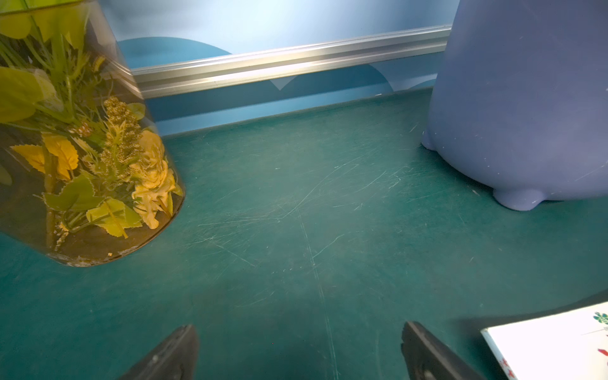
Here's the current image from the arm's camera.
> Is the book seen at <533, 357> positioned less than 30 centimeters from the arm's fingertips? (yes/no)
yes
